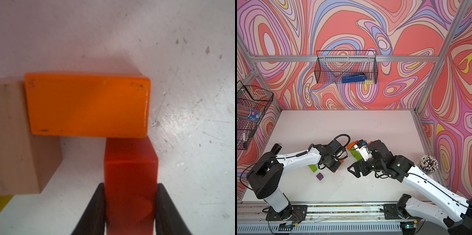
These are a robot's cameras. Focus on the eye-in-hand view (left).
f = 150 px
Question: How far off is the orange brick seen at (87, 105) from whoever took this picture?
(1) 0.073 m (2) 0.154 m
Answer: 1

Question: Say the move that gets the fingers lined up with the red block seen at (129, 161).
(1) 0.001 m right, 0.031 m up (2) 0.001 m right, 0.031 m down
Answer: 1

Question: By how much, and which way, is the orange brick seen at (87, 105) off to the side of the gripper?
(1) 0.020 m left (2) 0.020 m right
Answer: 1

